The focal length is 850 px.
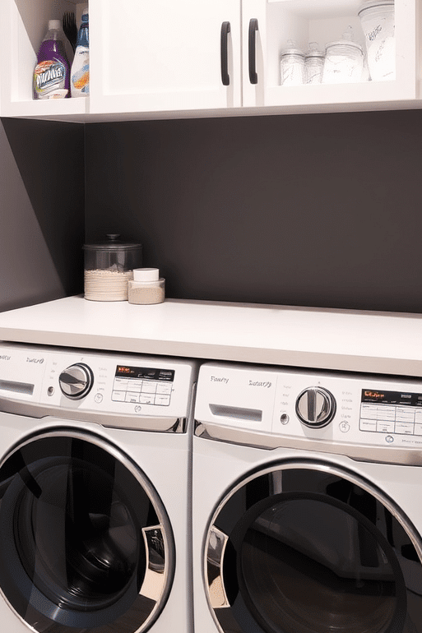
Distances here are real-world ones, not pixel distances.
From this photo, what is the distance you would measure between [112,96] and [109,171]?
0.48m

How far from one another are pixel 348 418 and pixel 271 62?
2.87 feet

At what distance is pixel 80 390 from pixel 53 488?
0.24 m

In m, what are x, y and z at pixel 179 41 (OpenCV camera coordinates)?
(-0.08, -0.69, 2.07)

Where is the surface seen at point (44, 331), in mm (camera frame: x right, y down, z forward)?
(-385, 34, 1968)

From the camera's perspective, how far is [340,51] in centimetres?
200

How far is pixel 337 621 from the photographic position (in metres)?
1.74

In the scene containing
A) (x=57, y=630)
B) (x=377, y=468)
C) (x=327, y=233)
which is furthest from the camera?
(x=327, y=233)

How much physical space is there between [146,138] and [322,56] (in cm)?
67

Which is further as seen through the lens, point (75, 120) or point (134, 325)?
point (75, 120)

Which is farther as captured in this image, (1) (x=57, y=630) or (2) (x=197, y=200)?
(2) (x=197, y=200)

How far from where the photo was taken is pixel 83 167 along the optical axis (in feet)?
8.71

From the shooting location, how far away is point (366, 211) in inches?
90.9

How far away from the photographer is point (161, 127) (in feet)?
8.21

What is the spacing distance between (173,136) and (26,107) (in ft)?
1.51

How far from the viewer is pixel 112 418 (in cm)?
185

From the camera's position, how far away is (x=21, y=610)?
78.9 inches

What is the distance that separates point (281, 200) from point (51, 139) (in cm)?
72

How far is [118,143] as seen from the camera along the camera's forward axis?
2582mm

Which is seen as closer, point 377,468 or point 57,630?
point 377,468

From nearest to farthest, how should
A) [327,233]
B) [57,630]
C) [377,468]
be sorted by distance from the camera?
[377,468] → [57,630] → [327,233]

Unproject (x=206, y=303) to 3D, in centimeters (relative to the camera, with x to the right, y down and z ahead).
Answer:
(-2, -4, 245)

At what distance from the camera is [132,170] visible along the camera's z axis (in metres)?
2.57
